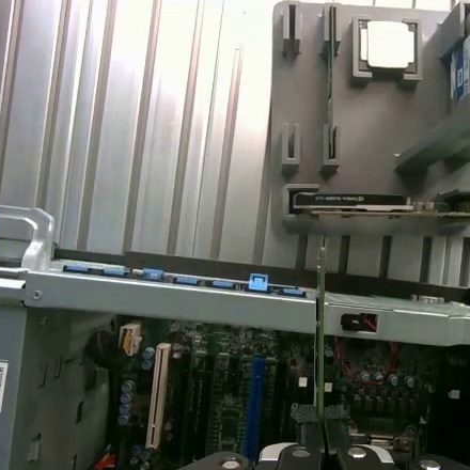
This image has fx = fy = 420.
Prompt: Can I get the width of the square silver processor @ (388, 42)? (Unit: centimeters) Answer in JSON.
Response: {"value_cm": 5.1}

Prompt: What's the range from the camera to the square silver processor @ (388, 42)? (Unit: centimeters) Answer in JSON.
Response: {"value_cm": 38.2}

